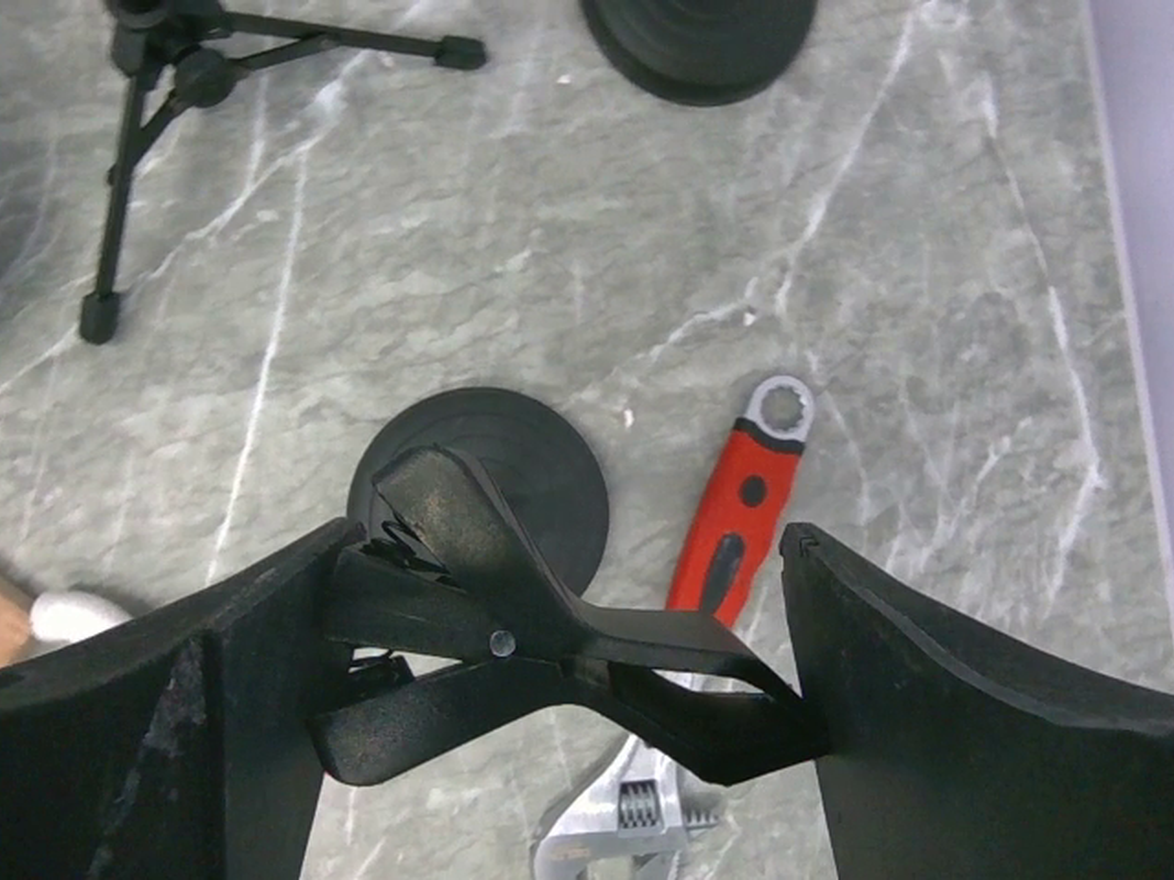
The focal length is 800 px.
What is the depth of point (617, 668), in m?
0.118
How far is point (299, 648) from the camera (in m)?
0.086
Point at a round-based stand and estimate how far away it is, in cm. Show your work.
Location: (705, 50)
Edge pixels: (604, 53), (797, 53)
Apparent size = 797 − 604 = 193 px
Physical size ≈ 8.8 cm
Depth = focal length × physical size / apparent size = 800 × 8.8 / 193 = 36.5 cm
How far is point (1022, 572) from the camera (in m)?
0.387
